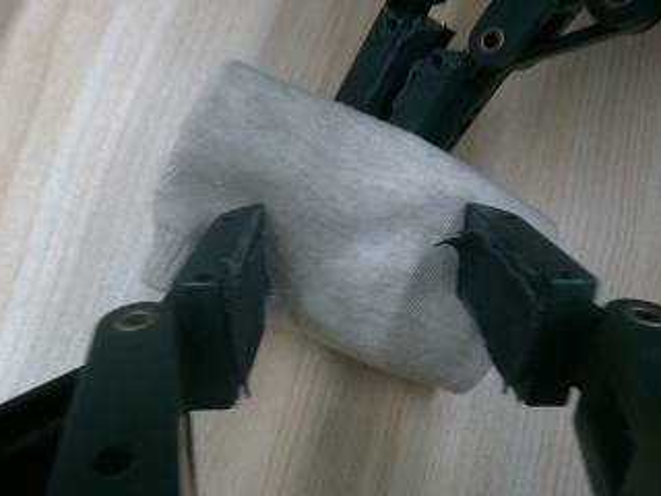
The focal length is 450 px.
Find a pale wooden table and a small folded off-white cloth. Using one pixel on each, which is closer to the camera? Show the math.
Pale wooden table: pixel (618, 156), depth ≈ 14.5 cm
Small folded off-white cloth: pixel (350, 249), depth ≈ 10.8 cm
Compare the depths: 10.8 < 14.5
Closer: small folded off-white cloth
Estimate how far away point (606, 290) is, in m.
0.135
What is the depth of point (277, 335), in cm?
12.9
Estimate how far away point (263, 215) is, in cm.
9.7
